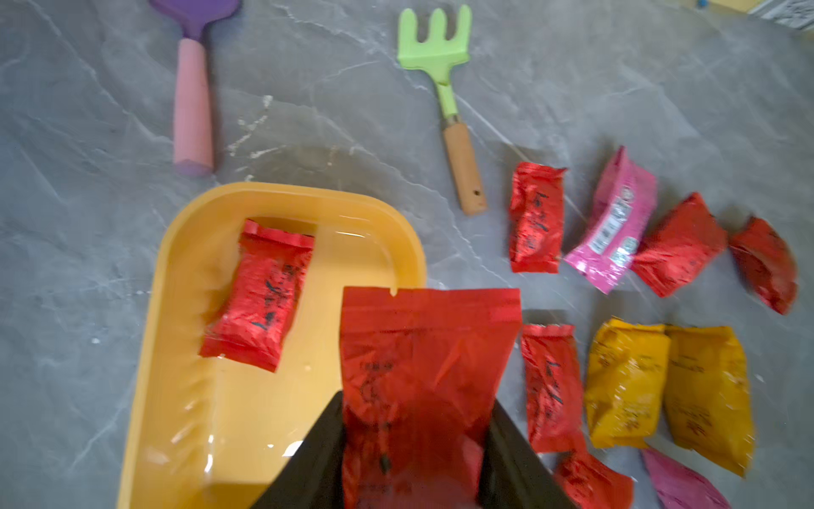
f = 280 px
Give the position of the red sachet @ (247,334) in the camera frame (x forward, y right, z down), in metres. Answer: [0.203, -0.115, 0.059]
